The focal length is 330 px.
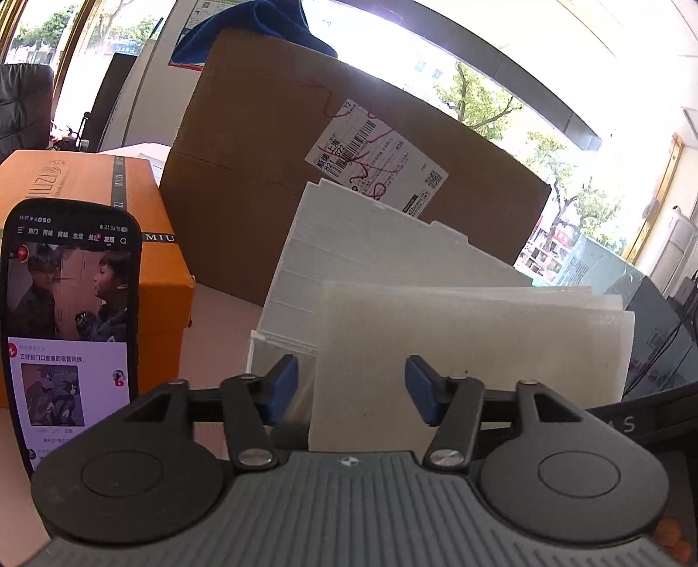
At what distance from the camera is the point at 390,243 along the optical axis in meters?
0.211

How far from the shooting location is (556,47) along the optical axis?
2050 mm

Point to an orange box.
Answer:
(153, 244)

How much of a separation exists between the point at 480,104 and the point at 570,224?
1.912m

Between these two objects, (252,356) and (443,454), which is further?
(252,356)

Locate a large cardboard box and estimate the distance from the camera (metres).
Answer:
[271,144], 0.295 metres

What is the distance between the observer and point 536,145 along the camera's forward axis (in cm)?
338.2

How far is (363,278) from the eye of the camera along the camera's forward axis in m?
0.210

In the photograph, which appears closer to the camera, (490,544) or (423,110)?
(490,544)

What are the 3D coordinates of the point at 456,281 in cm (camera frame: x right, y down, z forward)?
(7.7, -0.2, 23.1)

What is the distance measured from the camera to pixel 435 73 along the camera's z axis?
308.4cm

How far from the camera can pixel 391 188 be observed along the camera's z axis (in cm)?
32.4

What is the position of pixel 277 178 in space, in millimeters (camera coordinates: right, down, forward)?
(-73, -106, 311)

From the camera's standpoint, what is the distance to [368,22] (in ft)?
8.935

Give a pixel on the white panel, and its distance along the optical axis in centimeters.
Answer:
(349,236), 20.3 centimeters

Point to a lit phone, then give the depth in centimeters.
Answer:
(70,323), 11.8 centimeters

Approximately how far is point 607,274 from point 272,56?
564mm

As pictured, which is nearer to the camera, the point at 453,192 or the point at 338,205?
the point at 338,205

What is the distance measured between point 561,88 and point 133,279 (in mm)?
4387

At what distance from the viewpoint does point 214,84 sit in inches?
10.27

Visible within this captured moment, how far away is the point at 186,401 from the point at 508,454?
0.279 ft
